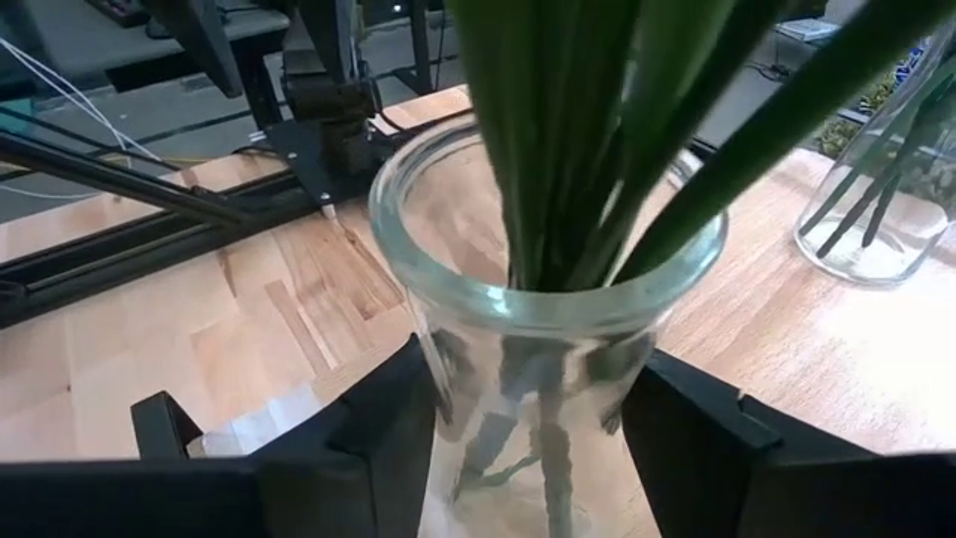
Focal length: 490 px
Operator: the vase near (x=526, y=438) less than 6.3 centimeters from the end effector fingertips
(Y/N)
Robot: Y
